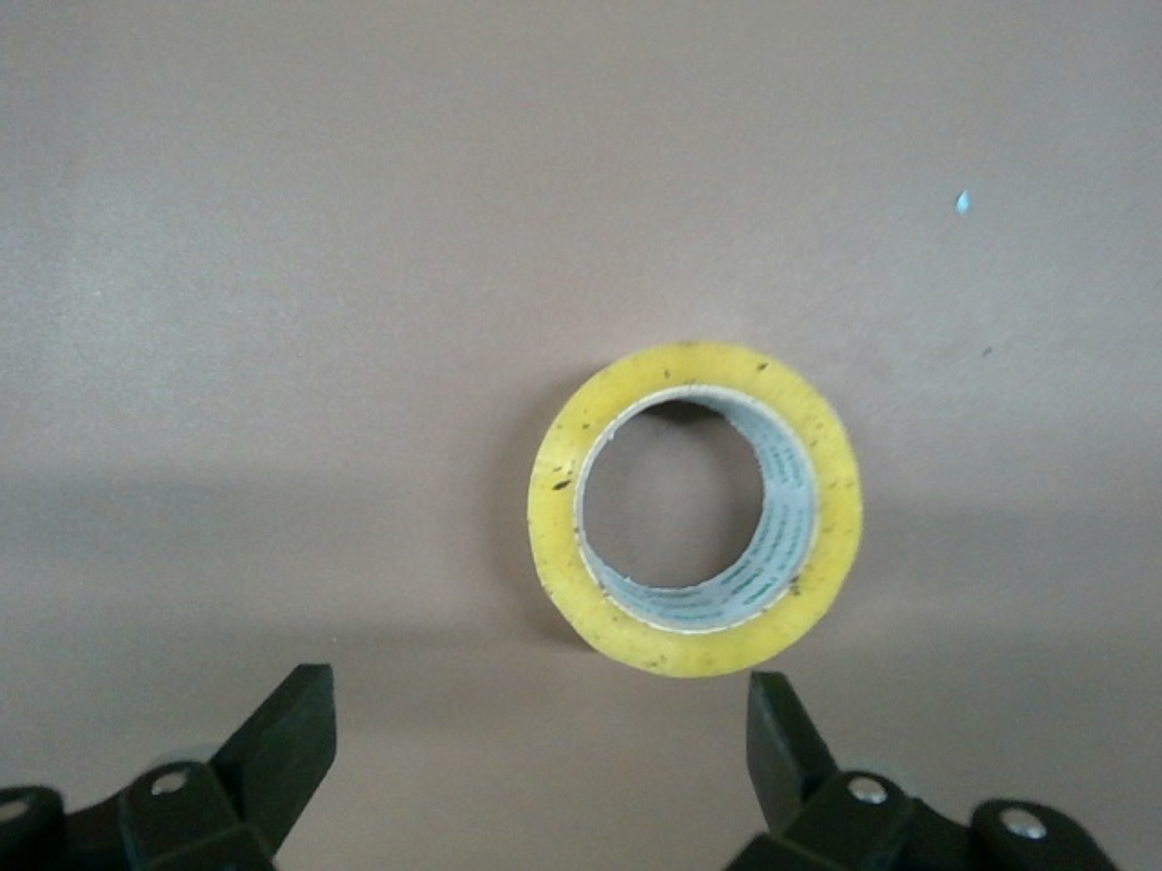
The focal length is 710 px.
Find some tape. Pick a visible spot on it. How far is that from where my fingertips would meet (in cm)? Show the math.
Where the fingertips would meet: pixel (542, 709), depth ≈ 16.4 cm
Tape: pixel (723, 625), depth ≈ 22.9 cm
Forward = object depth - fingertip depth = 22.9 - 16.4 = 6.5 cm
Right of the fingertips ≈ 5.5 cm
Down from the fingertips ≈ -0.3 cm
Total distance = sqrt(forward^2 + right^2 + down^2) = sqrt(6.5^2 + 5.5^2 + (-0.3)^2) = 8.5 cm
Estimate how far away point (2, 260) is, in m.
0.25
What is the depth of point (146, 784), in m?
0.10
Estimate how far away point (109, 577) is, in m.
0.26
